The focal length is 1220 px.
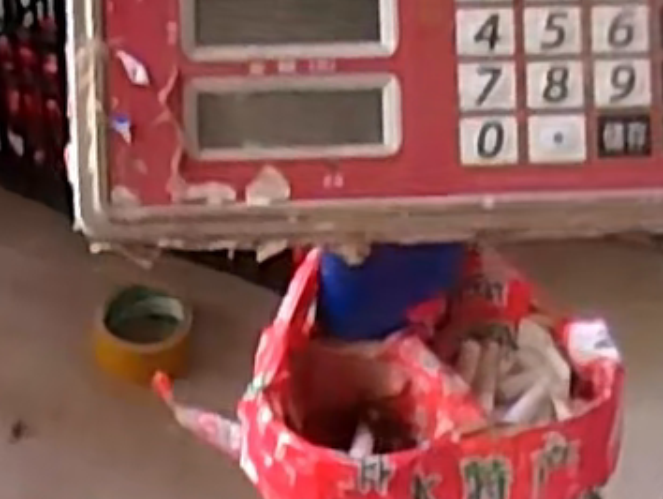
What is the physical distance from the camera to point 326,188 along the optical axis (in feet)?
1.320

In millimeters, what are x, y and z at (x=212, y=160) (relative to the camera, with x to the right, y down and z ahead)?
(-39, -29, 399)

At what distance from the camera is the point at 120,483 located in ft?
3.225

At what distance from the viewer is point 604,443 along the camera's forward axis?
48.4 centimetres

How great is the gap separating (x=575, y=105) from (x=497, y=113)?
0.027 metres

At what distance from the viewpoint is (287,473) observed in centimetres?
46.5

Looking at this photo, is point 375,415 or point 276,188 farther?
point 375,415

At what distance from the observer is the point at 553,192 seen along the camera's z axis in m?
0.417

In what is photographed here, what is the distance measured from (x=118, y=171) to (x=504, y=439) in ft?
0.597

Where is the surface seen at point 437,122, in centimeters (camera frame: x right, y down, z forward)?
(3.5, -4.2, 41.0)

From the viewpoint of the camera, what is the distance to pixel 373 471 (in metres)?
0.453

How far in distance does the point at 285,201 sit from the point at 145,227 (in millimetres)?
47

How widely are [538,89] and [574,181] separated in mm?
33

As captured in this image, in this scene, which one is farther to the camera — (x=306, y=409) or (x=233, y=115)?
(x=306, y=409)

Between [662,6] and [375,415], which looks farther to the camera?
[375,415]

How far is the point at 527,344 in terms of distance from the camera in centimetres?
53.5

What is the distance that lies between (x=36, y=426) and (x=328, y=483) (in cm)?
62.5

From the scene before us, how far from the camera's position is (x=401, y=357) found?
51.5 centimetres

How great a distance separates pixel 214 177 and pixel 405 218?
65mm

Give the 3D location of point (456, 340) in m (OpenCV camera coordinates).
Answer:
(0.054, 0.040, 0.534)

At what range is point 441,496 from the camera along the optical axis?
0.467 metres
